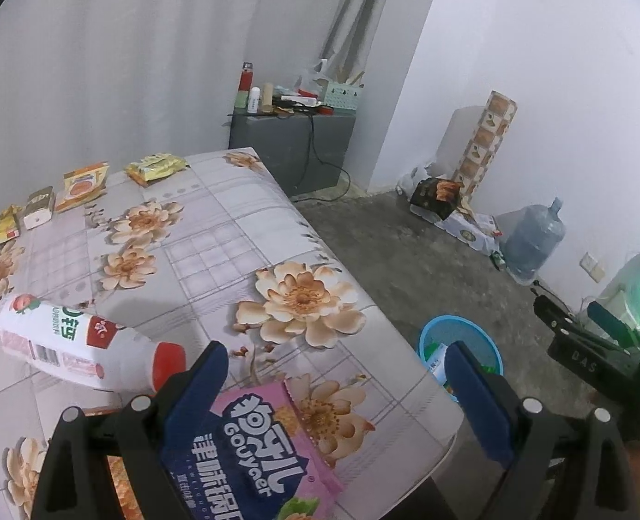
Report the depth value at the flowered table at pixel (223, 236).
34.2 centimetres
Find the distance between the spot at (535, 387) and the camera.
78.9 centimetres
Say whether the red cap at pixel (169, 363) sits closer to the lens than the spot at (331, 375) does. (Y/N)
Y
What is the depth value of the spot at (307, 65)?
118.3 centimetres
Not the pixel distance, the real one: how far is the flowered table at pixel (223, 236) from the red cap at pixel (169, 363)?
19.7 centimetres
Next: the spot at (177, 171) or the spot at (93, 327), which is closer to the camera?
The spot at (93, 327)
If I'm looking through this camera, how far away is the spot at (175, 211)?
36.0 centimetres
